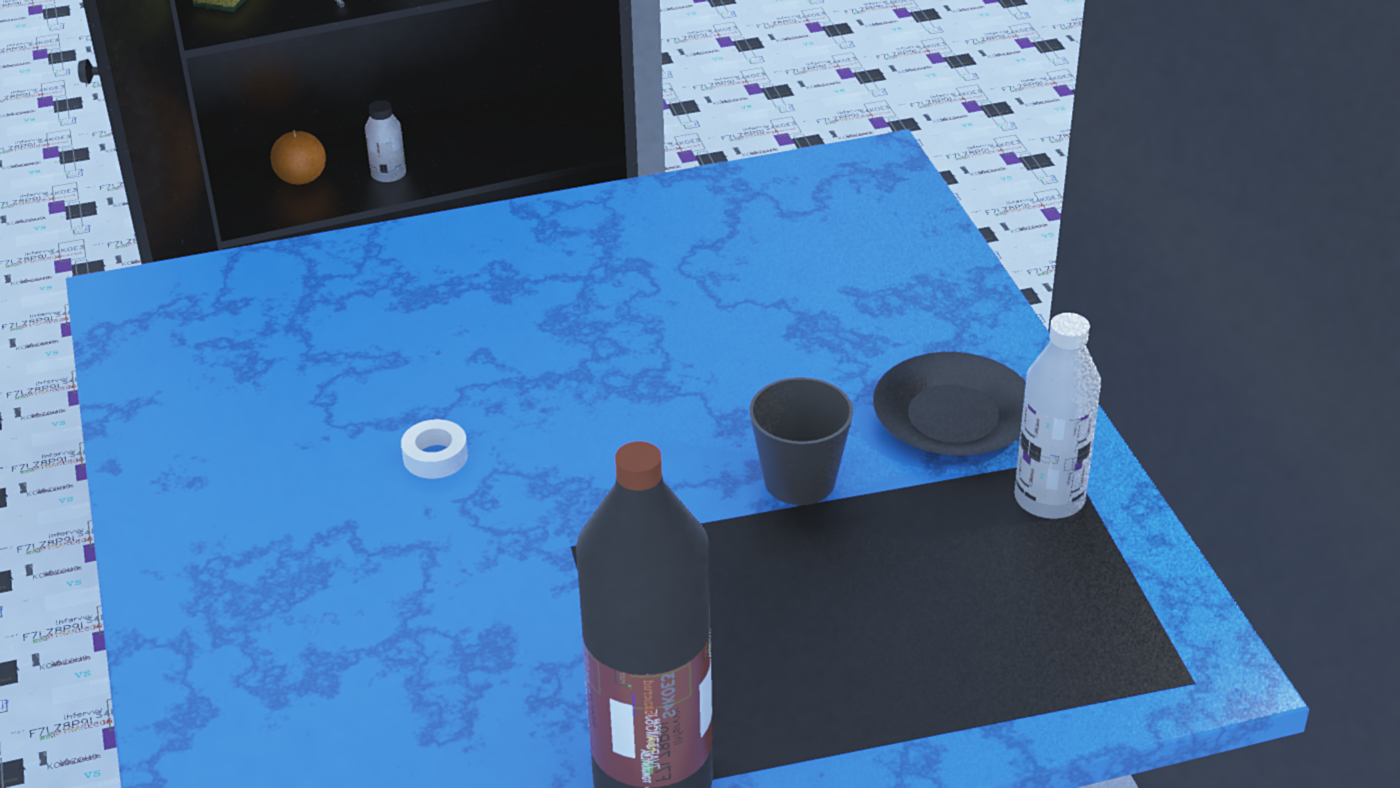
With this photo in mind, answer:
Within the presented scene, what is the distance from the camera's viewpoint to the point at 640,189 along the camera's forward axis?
215.8cm

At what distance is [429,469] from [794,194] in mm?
532

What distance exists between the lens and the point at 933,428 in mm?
1858

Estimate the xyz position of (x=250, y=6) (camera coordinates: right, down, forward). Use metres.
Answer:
(-0.578, -0.498, 2.748)

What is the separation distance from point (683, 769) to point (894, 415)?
1.539 feet

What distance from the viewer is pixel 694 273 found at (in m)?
2.046

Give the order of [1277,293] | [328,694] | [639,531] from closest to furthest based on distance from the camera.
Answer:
[639,531] < [328,694] < [1277,293]

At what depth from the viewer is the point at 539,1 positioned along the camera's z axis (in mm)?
3050

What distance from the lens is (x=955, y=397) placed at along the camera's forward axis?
1.890 m

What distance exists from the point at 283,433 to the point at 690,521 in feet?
1.947

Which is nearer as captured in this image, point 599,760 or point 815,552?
point 599,760

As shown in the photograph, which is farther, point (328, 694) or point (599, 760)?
point (328, 694)

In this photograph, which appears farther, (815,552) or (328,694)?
(815,552)

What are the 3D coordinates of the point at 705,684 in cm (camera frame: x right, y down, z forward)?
(0.4, 20.1, 147.7)

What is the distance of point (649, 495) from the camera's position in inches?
53.94

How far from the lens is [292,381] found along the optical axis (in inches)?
75.93

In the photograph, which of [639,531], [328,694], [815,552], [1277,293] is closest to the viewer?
[639,531]

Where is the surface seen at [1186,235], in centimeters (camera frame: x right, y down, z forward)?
(47.5, -15.5, 209.0)

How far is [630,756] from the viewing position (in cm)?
148.8

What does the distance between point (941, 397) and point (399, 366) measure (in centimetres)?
49.0

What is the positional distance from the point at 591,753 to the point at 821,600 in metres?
0.259

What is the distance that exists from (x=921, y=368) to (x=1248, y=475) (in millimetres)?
378

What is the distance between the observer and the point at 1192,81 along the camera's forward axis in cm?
201.5
